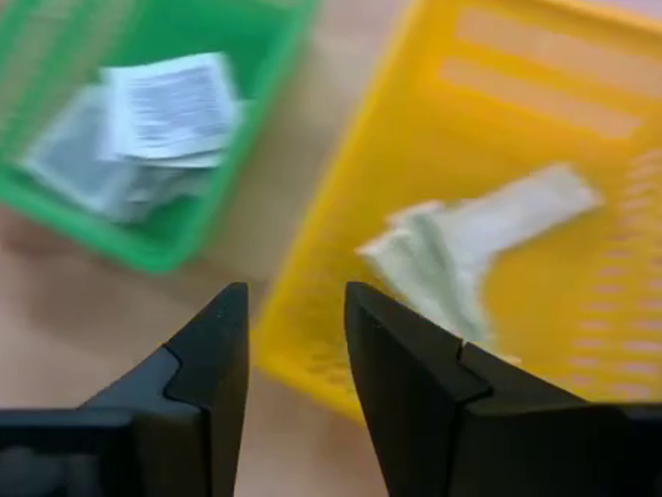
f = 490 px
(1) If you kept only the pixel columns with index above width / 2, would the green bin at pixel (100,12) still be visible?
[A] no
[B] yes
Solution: A
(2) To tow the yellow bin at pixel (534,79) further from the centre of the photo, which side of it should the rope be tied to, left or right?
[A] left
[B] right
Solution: B
